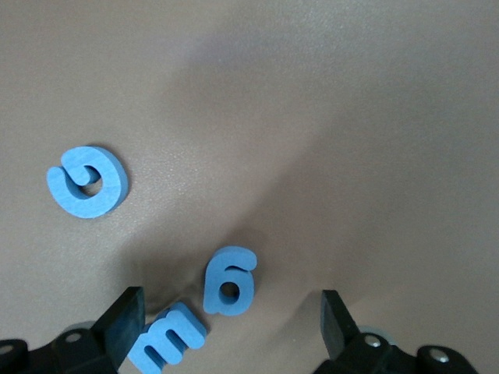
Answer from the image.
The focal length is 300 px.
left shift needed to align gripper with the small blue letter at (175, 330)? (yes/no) Yes.
